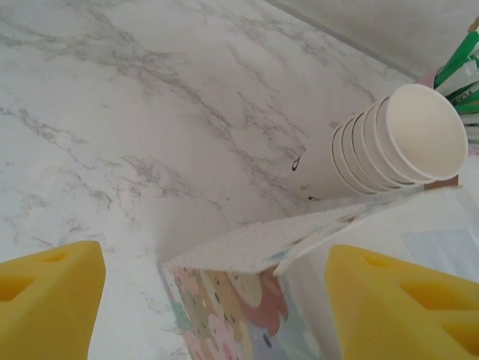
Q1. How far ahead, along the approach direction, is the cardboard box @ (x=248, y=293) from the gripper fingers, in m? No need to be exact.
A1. Around 0.03 m forward.

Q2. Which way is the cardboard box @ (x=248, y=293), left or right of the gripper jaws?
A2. Looks like right.

